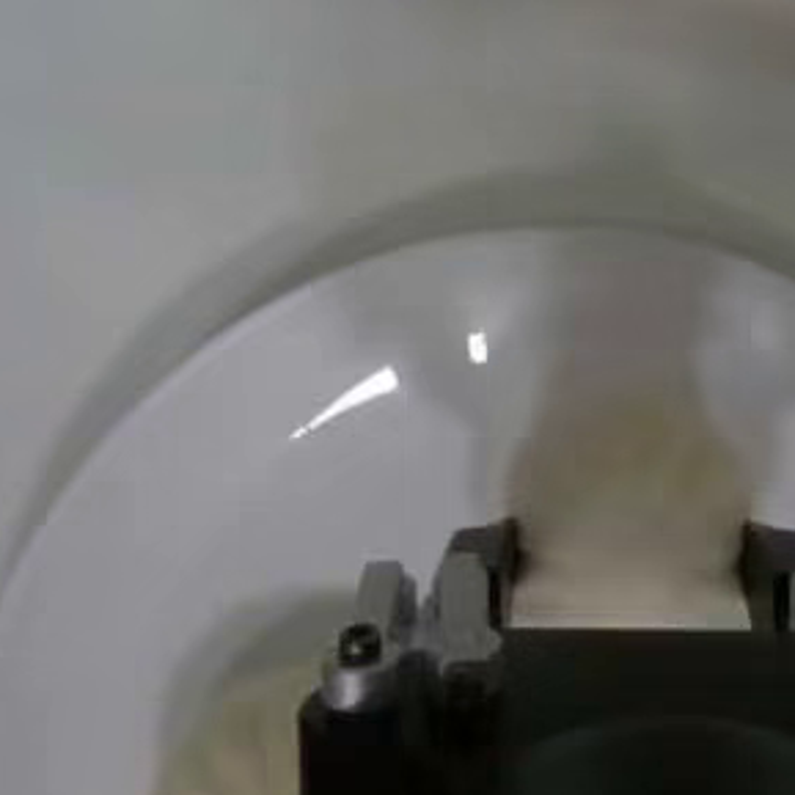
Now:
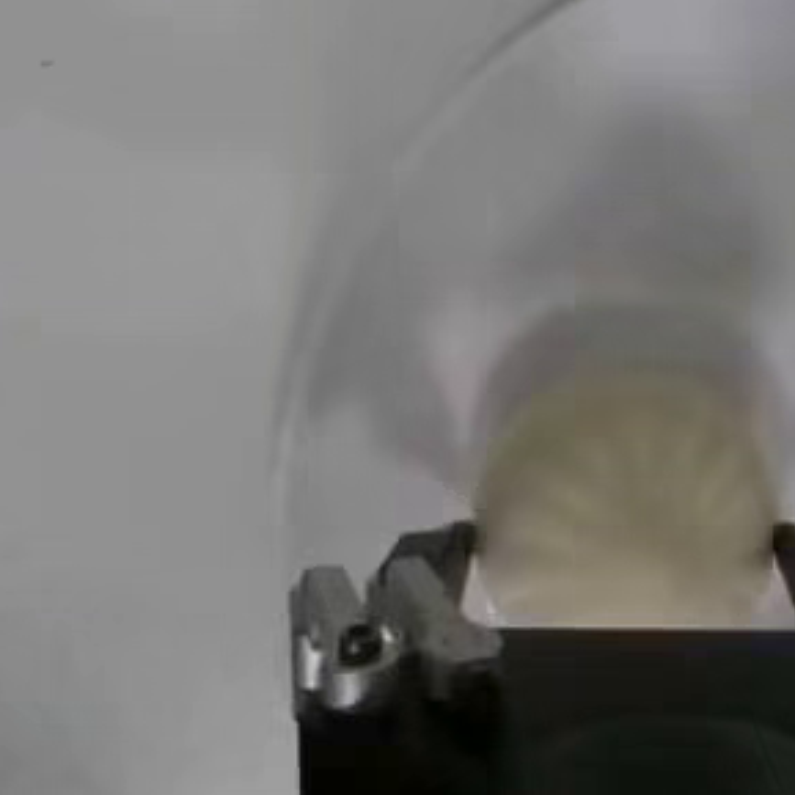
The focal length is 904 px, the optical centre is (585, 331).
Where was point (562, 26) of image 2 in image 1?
[226, 333]
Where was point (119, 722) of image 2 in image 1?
out of view
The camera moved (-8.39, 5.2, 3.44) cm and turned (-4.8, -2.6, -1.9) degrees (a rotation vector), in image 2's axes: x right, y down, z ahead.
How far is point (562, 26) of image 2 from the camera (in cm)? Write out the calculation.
Match in image 1: (226, 333)
Lens distortion: small
Without the rotation = (226, 333) rotated by (4.8, 2.6, 1.9) degrees = (273, 247)
Shift in x = 273 - 562 = -289 px
Pixels from centre = 273 - 585 = -312 px
Depth = (focal length × move right - pixels from centre × move ahead) / shift = (904 × (-8.39) - (-312) × 3.44) / (-289) = (-7584.56 - (-1073.28)) / (-289) = -6511.28 / (-289) = 22.5 cm
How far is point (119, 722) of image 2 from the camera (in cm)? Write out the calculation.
Match in image 1: out of view, so can't triangulate
Depth ≈ 24.7 cm
